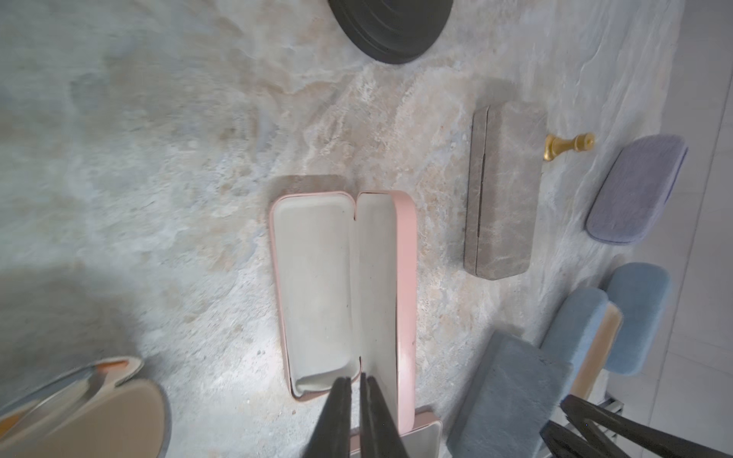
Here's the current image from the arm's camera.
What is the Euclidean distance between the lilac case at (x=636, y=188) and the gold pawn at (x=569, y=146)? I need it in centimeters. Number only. 14.0
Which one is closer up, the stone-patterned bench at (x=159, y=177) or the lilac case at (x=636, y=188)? stone-patterned bench
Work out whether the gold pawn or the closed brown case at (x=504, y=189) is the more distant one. gold pawn
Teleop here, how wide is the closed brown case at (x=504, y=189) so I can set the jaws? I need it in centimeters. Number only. 7.3
